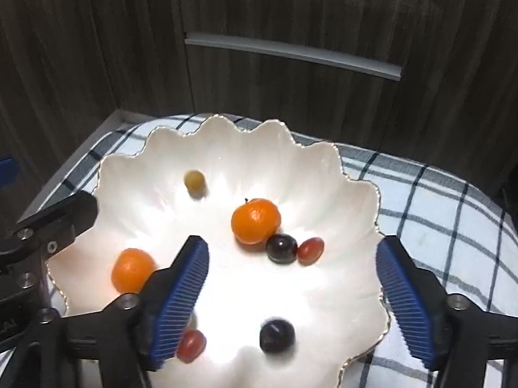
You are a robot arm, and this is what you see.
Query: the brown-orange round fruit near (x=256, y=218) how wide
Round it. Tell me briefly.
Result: Width-wise, the brown-orange round fruit near (x=256, y=218) comes in at 4 centimeters.
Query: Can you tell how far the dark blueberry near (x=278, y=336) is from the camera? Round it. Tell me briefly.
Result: The dark blueberry near (x=278, y=336) lies at roughly 20 centimeters from the camera.
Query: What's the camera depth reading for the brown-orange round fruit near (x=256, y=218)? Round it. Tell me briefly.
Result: Looking through the camera, the brown-orange round fruit near (x=256, y=218) is about 26 centimeters away.
